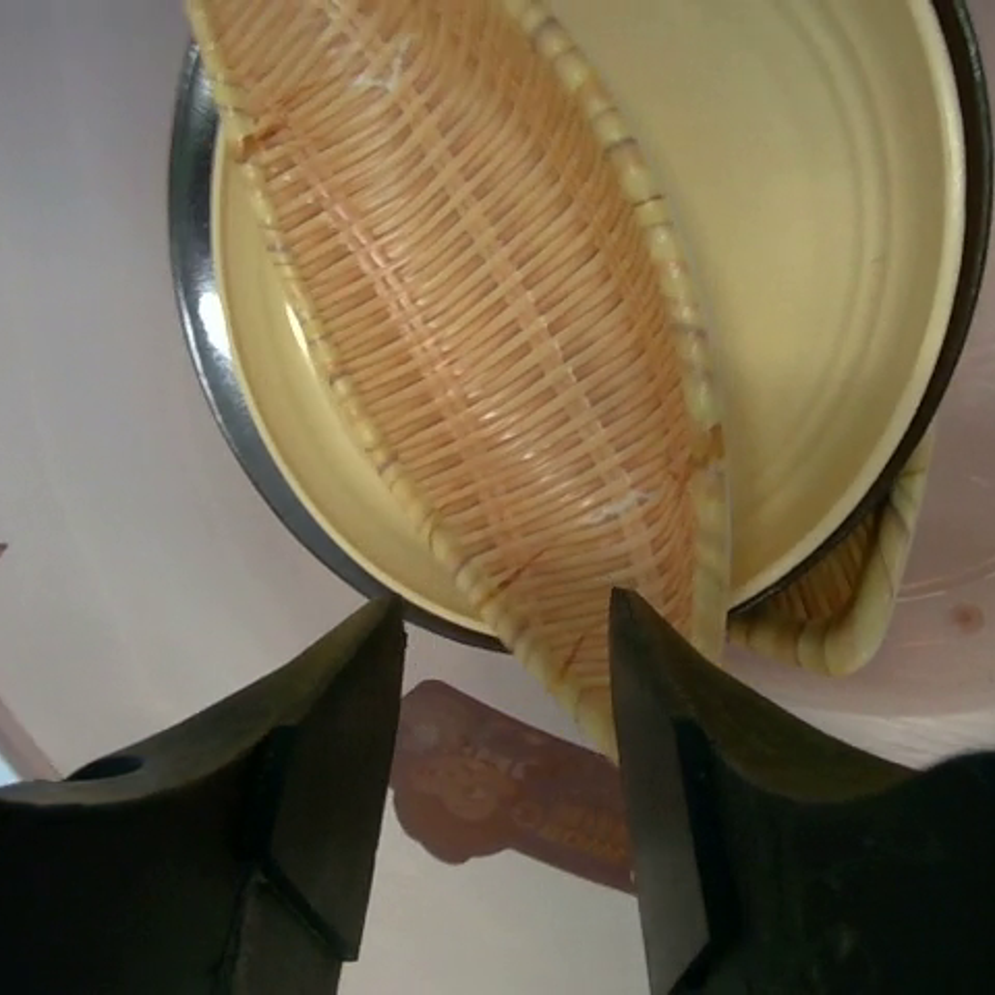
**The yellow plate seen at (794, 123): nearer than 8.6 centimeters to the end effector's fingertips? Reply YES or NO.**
NO.

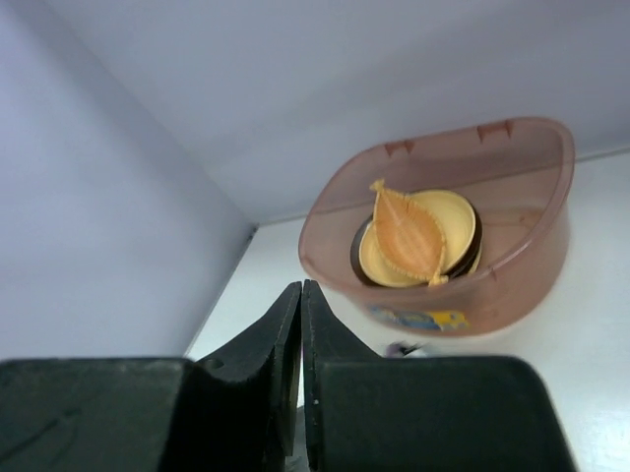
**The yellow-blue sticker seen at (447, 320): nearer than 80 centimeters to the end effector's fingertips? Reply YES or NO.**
YES.

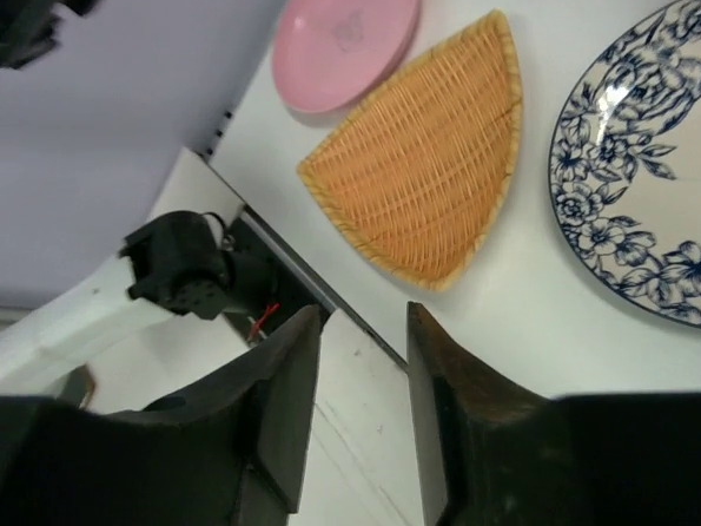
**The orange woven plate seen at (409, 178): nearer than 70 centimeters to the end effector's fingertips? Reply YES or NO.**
YES.

